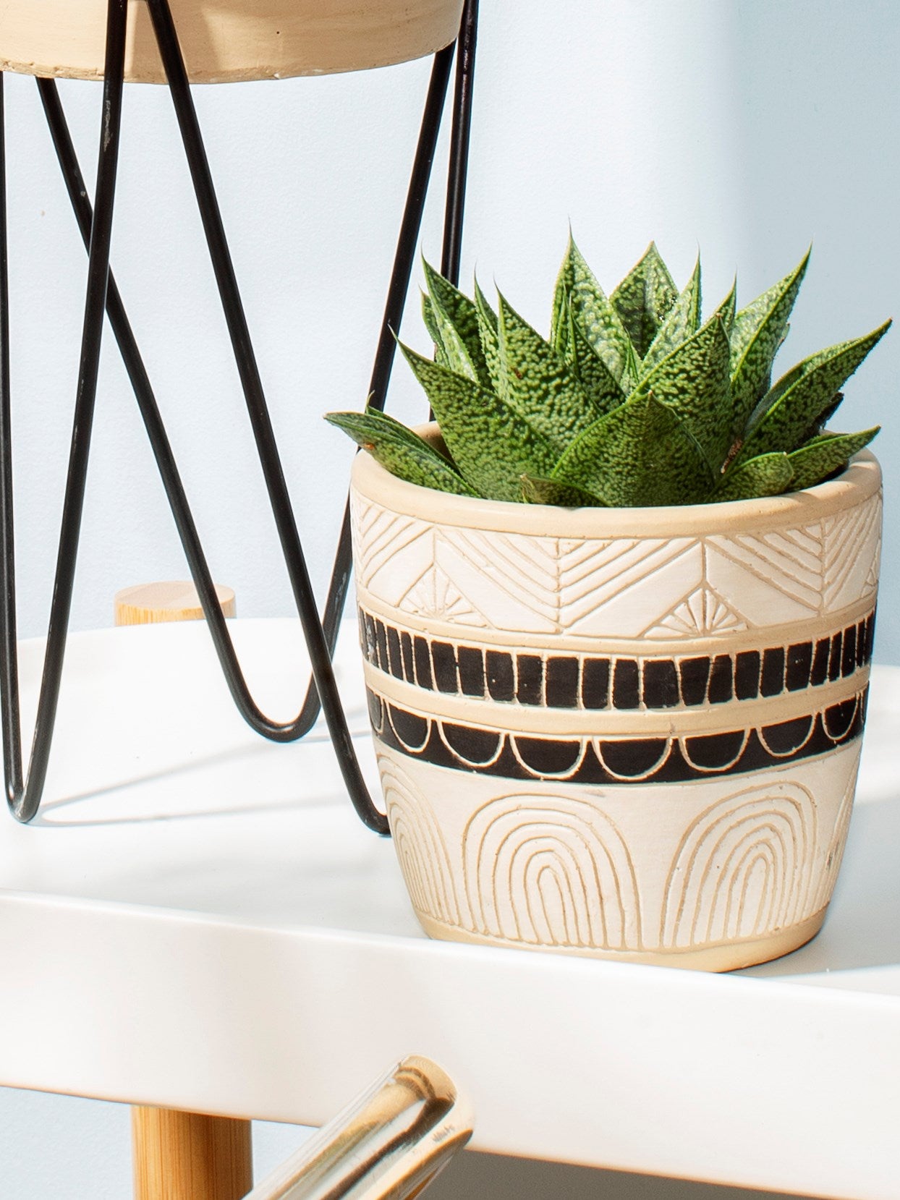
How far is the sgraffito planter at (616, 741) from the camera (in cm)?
104.5
